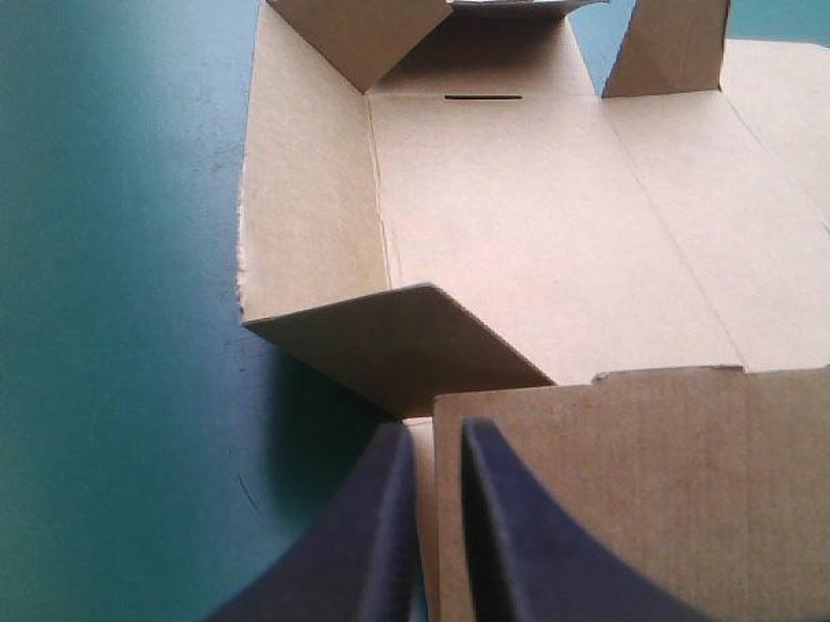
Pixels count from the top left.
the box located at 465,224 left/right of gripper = right
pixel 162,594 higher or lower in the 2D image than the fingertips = lower
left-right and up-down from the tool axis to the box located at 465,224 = right: 22 mm / down: 35 mm
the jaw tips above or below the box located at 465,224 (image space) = below
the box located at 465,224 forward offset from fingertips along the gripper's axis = 301 mm
